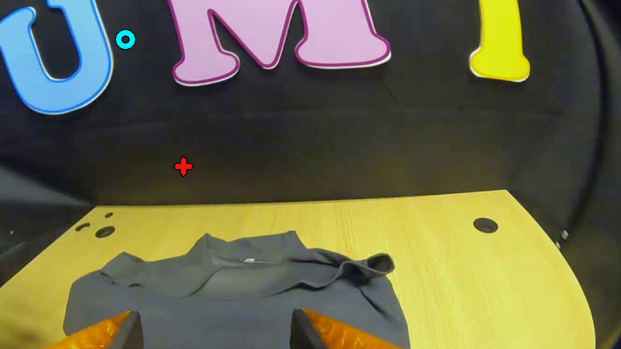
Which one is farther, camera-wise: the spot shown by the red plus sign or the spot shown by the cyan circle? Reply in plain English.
The spot shown by the red plus sign is further.
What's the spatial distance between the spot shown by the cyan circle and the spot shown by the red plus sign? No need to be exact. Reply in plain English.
It's about 0.33 m.
